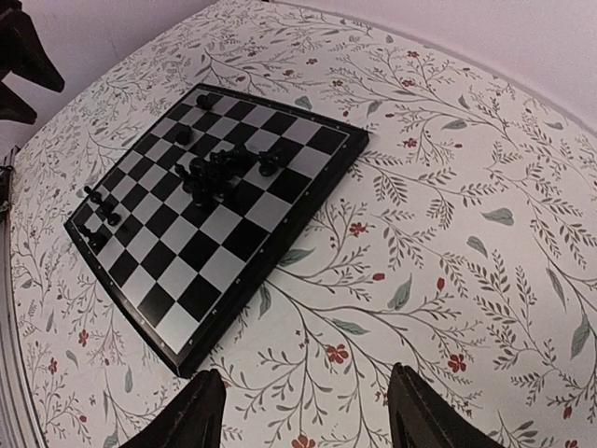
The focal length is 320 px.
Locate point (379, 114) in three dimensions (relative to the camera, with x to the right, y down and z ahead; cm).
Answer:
(8.9, -12.1, 33.7)

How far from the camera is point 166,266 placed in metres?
0.273

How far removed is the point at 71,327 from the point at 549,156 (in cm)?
55.6

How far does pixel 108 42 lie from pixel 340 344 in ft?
2.777

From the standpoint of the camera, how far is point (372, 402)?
0.197 m

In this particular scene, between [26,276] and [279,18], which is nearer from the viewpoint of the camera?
[26,276]

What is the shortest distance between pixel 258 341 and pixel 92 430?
7.90 inches

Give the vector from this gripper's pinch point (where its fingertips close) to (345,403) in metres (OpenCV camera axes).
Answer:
(0.031, 0.078, 0.108)

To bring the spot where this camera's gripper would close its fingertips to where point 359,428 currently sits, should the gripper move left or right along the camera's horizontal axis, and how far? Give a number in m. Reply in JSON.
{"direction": "right", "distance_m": 0.041}

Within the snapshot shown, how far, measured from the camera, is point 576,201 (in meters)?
0.231

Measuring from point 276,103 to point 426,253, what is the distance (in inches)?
9.45

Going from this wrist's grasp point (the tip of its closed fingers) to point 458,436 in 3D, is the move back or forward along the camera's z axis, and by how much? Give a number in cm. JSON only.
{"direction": "back", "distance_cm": 4.0}

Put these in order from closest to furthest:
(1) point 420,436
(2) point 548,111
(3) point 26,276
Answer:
(1) point 420,436 < (2) point 548,111 < (3) point 26,276

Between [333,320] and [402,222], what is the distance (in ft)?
0.334

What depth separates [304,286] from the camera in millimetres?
255

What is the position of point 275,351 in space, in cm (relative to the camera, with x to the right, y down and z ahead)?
(-1.9, 10.0, 23.2)

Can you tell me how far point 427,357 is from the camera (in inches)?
8.07

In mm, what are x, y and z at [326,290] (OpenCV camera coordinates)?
(21, 55, 249)

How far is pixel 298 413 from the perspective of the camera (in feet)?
0.668

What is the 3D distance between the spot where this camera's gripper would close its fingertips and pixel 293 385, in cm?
14.1

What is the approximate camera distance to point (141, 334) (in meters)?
0.243

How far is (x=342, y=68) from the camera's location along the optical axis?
398mm

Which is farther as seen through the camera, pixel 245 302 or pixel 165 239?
pixel 165 239

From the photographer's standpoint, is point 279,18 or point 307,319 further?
point 279,18

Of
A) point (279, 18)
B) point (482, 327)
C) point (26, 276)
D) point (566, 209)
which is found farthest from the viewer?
point (279, 18)

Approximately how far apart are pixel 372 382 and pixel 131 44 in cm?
88.1

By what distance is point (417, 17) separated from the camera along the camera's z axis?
1.339 feet
